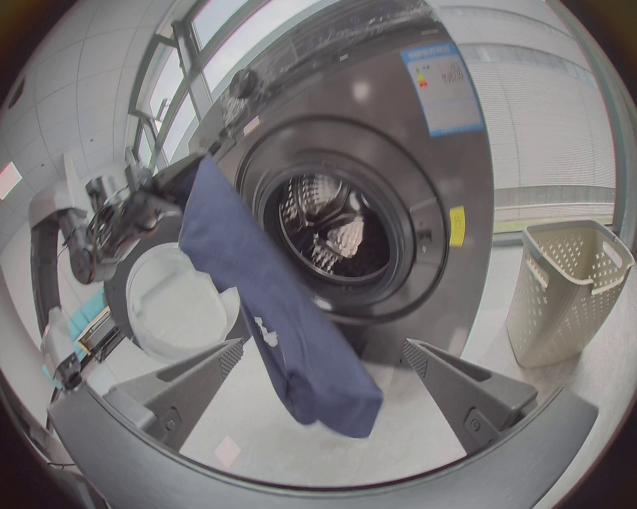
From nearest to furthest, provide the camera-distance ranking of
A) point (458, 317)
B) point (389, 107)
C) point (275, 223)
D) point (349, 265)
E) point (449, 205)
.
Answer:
point (389, 107) < point (449, 205) < point (458, 317) < point (275, 223) < point (349, 265)

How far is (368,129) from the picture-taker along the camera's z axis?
185mm

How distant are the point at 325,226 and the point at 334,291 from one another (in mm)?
298

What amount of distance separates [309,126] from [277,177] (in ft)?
0.360

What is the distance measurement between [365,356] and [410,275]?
0.373 metres

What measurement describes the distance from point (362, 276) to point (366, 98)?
1.254 feet

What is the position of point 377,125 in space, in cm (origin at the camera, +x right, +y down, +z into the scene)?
(7.2, -16.0, 17.7)

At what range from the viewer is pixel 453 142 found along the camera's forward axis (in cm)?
14.6

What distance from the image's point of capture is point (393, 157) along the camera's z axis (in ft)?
0.635

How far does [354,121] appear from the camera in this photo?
0.186 metres

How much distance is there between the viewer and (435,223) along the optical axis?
211 millimetres

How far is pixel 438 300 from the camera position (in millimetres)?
268

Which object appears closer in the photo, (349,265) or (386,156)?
(386,156)

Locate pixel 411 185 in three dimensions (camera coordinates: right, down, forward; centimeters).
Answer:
(12.2, -9.1, 20.3)

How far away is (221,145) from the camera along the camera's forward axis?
0.300 meters

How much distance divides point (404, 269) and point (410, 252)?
1.39 inches

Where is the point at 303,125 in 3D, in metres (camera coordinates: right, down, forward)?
(-0.024, -0.192, 0.218)

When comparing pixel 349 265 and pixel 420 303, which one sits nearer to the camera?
pixel 420 303

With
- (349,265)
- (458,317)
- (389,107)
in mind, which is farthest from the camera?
(349,265)

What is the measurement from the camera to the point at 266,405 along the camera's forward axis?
482mm

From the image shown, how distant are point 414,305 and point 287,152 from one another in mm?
363

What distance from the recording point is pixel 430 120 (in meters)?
0.145

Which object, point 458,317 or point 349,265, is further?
point 349,265
